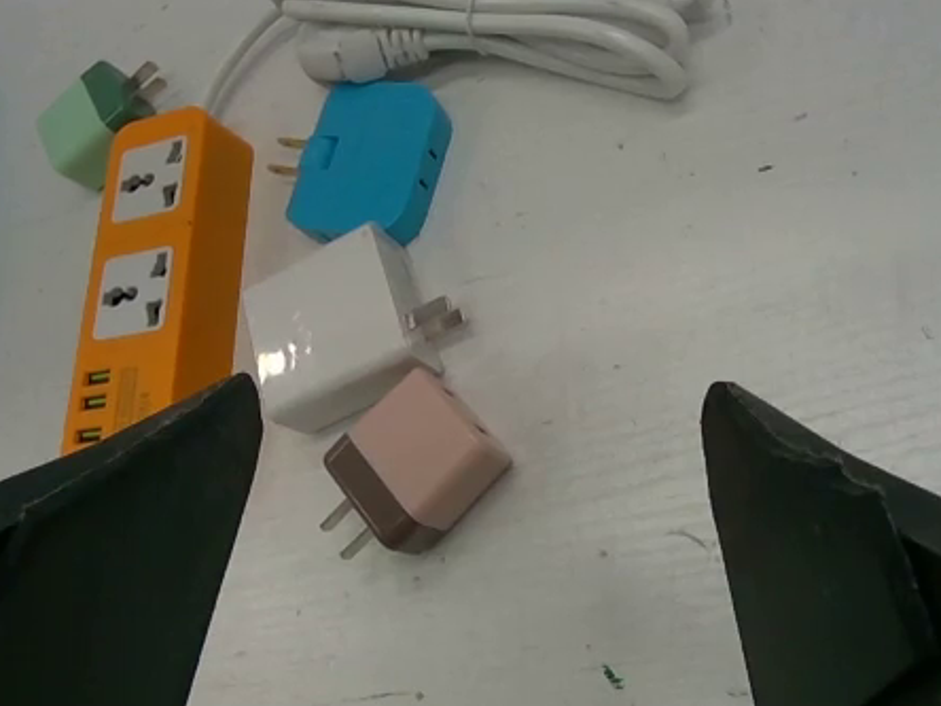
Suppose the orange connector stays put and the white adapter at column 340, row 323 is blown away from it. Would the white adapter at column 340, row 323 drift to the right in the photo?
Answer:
yes
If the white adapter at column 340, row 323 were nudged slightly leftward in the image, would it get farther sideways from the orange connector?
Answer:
no
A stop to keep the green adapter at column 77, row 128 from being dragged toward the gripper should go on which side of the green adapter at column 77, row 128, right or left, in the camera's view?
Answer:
right
